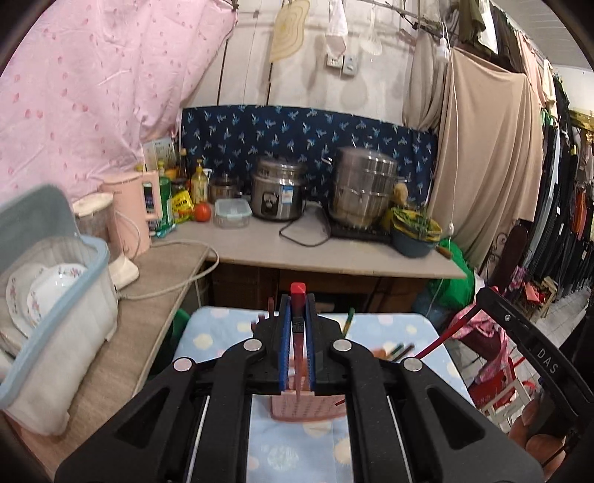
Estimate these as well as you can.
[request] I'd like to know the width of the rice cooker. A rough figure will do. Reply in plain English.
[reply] Looks like 9 in.
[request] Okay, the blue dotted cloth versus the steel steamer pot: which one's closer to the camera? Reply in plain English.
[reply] The blue dotted cloth, it seems.
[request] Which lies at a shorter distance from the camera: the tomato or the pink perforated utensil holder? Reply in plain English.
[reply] Looks like the pink perforated utensil holder.
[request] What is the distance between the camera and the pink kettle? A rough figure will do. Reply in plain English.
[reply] Estimated at 21 in.
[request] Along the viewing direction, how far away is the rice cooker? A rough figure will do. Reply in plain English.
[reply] Roughly 37 in from the viewpoint.
